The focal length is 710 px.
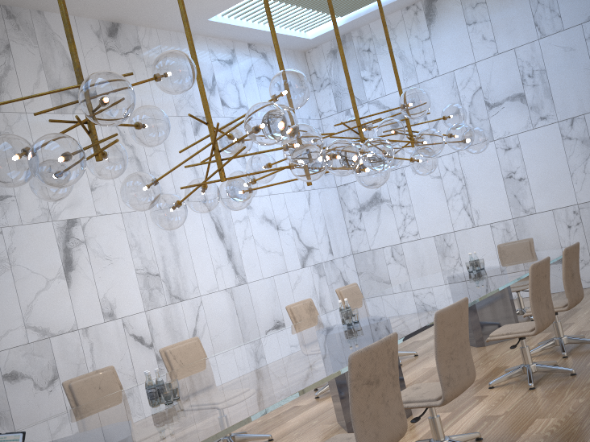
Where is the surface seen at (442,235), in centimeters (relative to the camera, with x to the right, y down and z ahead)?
(244, 24, 1181)

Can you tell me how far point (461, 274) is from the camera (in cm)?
816

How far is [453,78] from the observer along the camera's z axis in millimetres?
11431

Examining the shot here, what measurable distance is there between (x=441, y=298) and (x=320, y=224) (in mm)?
6033

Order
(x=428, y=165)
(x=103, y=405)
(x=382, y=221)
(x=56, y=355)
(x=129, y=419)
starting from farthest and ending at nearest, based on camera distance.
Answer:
1. (x=382, y=221)
2. (x=56, y=355)
3. (x=428, y=165)
4. (x=103, y=405)
5. (x=129, y=419)

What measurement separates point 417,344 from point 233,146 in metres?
4.60

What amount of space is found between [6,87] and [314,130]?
4654 mm

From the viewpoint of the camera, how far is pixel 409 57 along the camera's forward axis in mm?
11837

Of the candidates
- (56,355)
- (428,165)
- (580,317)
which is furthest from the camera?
(580,317)

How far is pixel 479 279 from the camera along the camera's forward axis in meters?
7.11

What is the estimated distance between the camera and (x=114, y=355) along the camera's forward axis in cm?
831

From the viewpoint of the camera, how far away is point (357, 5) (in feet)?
37.6

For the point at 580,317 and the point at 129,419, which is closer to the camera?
the point at 129,419

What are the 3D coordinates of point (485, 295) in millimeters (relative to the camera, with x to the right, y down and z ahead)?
(1553, 604, 5780)

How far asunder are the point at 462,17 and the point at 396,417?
29.1 ft

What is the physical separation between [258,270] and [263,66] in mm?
3512

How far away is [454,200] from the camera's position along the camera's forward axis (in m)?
11.6

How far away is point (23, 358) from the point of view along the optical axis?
7.40 metres

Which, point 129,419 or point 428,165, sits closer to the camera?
point 129,419

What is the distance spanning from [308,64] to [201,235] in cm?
461

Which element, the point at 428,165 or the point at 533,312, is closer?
the point at 533,312

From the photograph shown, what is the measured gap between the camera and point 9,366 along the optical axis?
726 centimetres

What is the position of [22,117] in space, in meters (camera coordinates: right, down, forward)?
(-3.02, -1.15, 8.05)
